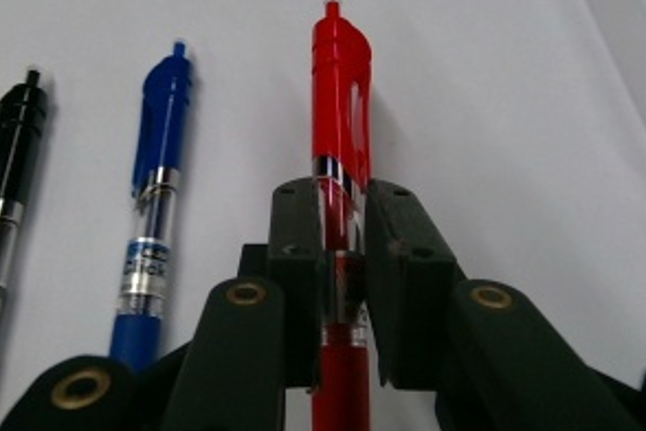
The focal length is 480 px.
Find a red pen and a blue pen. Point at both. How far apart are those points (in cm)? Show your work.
Red pen: at (339, 42), depth ≈ 11.9 cm
Blue pen: at (135, 337), depth ≈ 11.7 cm
Gap in the image plane ≈ 8.9 cm
Depth gap = 11.9 - 11.7 = 0.2 cm
Total distance = √(gap in the image plane² + depth gap²) = √(8.9² + 0.2²) = 8.9 cm
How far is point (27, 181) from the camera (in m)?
0.146
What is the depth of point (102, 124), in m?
0.161
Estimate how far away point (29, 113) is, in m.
0.153
